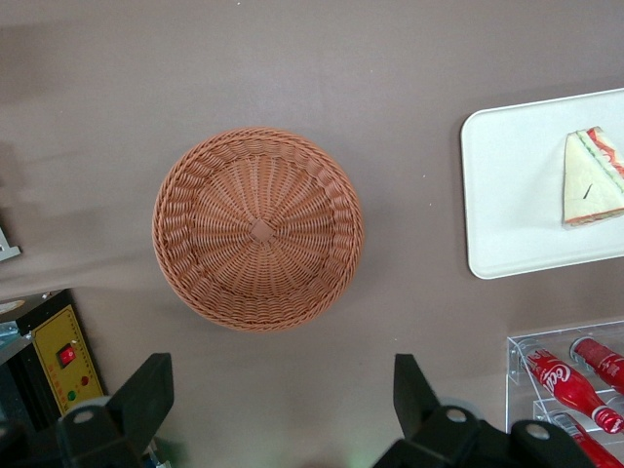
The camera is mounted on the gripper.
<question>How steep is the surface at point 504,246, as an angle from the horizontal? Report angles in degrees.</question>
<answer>0</answer>
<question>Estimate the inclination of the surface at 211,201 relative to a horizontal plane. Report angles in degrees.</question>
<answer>2</answer>
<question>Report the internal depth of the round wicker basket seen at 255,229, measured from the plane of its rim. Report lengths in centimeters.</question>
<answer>5</answer>
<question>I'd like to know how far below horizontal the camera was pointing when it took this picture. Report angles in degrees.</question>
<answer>77</answer>
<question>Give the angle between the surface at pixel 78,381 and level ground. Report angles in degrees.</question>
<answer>90</answer>
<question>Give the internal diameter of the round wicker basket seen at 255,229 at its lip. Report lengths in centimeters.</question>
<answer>27</answer>
